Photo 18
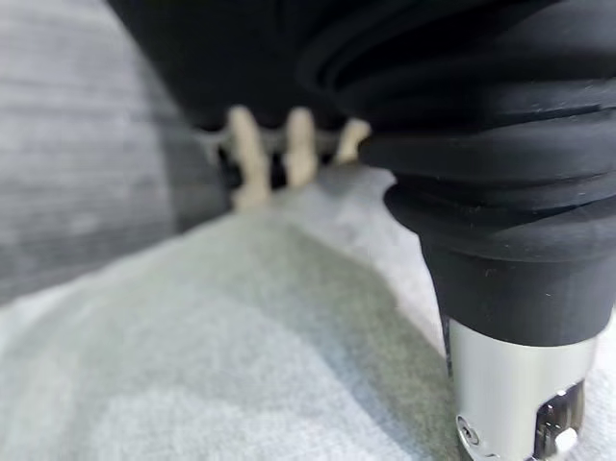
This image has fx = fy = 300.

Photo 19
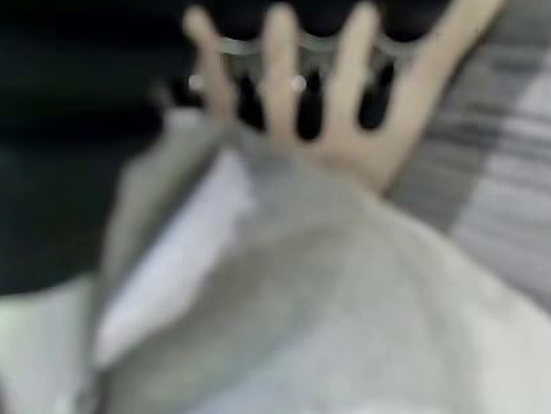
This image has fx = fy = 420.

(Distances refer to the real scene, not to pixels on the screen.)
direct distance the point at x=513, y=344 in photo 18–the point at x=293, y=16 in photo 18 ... 10.2 centimeters
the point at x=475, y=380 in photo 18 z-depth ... 9.2 centimeters
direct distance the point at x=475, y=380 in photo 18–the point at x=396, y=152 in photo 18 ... 7.2 centimeters
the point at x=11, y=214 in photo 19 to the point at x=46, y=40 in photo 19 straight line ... 4.6 centimeters
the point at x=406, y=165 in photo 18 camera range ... 7.2 centimeters
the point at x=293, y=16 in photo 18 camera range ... 7.3 centimeters
